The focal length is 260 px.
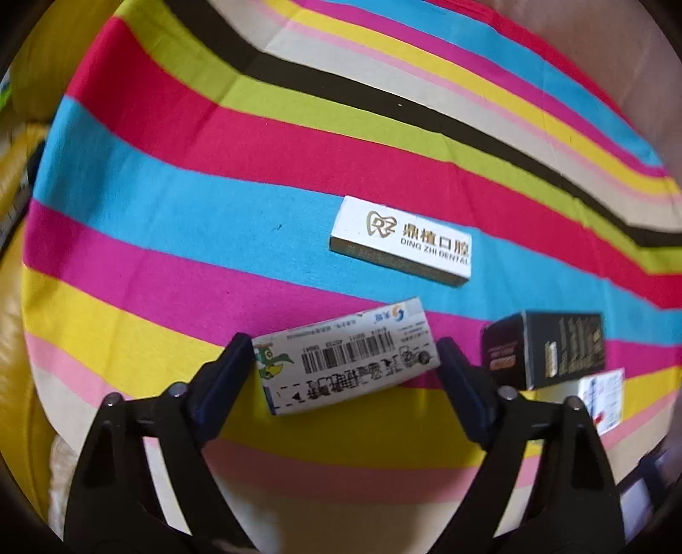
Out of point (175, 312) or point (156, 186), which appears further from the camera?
point (156, 186)

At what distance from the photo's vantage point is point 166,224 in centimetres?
13.6

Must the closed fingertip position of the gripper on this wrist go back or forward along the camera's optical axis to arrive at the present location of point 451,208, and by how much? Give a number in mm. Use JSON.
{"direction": "forward", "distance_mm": 39}

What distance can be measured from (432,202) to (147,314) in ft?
0.627

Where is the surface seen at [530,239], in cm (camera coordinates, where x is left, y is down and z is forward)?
(-14.9, -2.2, 17.1)

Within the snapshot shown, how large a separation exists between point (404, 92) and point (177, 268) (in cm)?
26.3

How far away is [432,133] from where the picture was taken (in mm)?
209

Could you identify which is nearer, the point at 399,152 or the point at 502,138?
the point at 399,152

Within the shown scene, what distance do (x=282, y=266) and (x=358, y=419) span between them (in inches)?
3.40

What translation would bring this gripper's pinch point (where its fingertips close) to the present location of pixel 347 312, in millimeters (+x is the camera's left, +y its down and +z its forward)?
(-1, -12, -1)

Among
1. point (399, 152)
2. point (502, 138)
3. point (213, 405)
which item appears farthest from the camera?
point (502, 138)

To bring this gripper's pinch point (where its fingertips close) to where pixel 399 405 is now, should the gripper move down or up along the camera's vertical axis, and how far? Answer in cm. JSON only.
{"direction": "down", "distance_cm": 3.2}

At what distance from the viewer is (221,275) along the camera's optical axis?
0.129 meters

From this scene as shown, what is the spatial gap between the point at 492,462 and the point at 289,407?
7.1 cm

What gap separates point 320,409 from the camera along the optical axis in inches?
4.21

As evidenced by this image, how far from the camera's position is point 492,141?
0.227 metres

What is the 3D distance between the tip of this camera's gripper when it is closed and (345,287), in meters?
0.025

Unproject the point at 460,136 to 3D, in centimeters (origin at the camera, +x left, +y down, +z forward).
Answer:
(-11.3, -12.8, 21.7)

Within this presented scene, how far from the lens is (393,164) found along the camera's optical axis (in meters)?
0.181

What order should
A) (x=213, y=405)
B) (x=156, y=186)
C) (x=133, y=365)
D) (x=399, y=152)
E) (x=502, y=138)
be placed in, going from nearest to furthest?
(x=213, y=405)
(x=133, y=365)
(x=156, y=186)
(x=399, y=152)
(x=502, y=138)

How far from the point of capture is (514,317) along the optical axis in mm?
105

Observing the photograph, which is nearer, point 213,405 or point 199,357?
point 213,405

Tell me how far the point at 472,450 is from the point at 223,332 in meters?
0.144

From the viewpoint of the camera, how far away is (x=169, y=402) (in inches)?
2.44

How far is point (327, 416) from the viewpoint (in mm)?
106

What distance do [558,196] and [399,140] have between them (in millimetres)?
192

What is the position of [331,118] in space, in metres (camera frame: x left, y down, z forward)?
(0.011, -0.123, 0.193)
